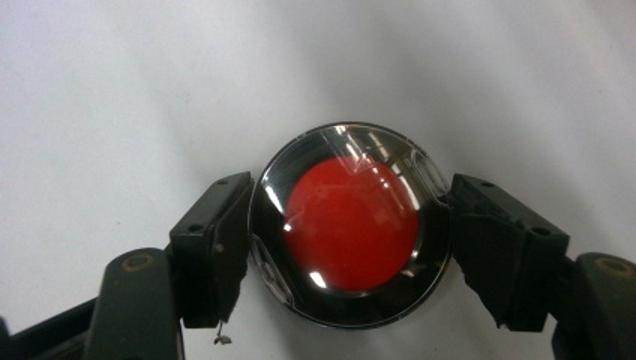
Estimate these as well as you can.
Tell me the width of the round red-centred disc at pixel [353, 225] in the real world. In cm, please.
3.2 centimeters
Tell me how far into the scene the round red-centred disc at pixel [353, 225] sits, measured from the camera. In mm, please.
83 millimeters
